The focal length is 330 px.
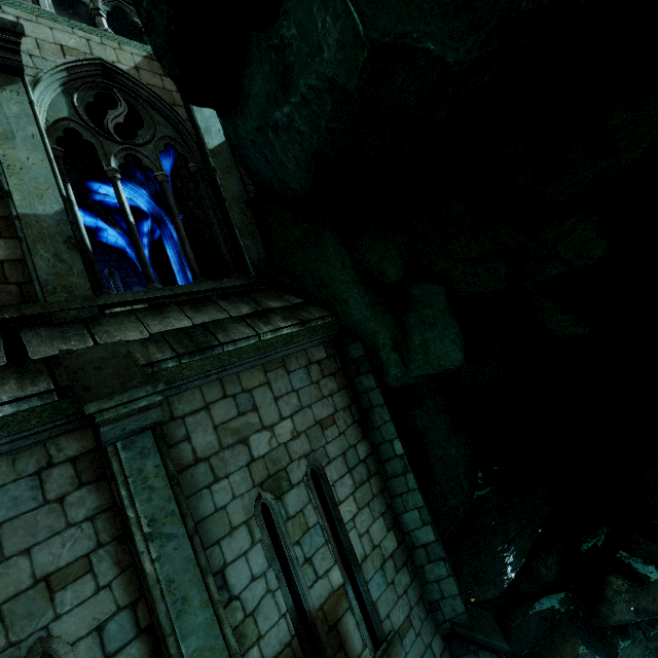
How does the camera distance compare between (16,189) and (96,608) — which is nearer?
(96,608)

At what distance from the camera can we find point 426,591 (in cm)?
604

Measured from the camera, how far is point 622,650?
33.1 feet

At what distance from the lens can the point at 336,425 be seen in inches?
233

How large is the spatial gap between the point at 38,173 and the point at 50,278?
63.1 inches

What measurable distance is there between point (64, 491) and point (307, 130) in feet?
15.6

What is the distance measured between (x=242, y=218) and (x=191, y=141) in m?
1.98

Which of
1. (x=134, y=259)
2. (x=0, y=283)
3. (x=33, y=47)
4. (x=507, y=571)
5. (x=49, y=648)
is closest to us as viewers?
(x=49, y=648)

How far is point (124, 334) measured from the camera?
441 cm

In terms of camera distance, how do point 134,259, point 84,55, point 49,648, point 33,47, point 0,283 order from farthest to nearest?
point 134,259, point 84,55, point 33,47, point 0,283, point 49,648

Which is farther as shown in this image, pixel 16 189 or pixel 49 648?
pixel 16 189

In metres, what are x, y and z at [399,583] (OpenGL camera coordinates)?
(1.23, -4.45, -5.76)

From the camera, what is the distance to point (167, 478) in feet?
11.7

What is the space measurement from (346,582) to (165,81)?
389 inches

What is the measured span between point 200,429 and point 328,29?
4.53 m

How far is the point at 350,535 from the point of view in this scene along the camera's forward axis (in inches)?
214

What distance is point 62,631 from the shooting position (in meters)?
3.15

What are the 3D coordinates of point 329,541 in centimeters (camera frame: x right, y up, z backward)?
(1, -332, -515)

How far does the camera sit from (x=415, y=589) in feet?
19.5

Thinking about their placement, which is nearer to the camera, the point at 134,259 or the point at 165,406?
the point at 165,406

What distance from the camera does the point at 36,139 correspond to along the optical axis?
4.77 metres

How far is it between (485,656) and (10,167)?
35.7 feet

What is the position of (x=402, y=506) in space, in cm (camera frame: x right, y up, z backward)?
(137, -332, -615)
